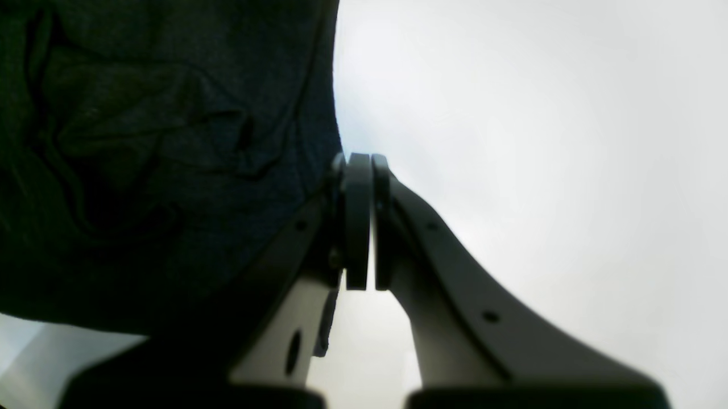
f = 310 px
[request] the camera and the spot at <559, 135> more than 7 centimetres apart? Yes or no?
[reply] Yes
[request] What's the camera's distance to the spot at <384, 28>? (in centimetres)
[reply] 14.7 centimetres
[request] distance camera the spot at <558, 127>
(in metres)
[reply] 0.159 metres
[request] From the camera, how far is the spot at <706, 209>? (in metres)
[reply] 0.172 metres
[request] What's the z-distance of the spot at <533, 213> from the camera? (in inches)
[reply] 6.6 inches
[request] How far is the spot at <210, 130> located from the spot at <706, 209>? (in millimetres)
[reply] 270 millimetres
